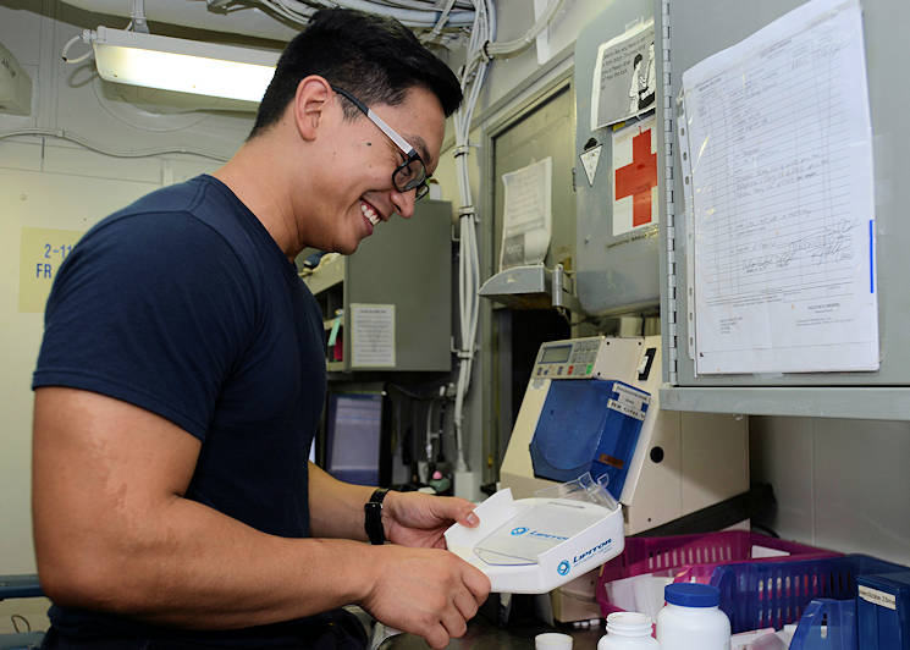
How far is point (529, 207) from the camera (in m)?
2.303
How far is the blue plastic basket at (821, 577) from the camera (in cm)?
116.3
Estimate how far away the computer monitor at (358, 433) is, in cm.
301.4
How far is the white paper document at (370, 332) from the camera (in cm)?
270.7
